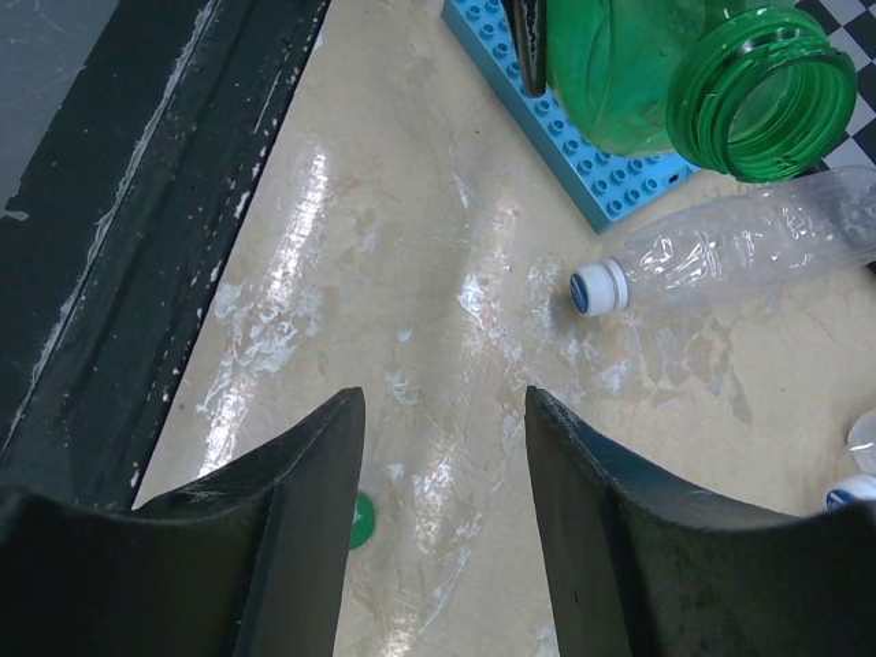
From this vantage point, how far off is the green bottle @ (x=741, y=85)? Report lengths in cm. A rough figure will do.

10 centimeters

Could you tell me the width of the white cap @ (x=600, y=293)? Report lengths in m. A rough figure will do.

0.03 meters

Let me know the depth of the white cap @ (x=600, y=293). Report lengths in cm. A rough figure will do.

31 centimeters

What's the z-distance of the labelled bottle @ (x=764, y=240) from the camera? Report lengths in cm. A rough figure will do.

31 centimeters

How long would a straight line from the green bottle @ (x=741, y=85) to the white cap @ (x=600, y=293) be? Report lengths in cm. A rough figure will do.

21 centimeters

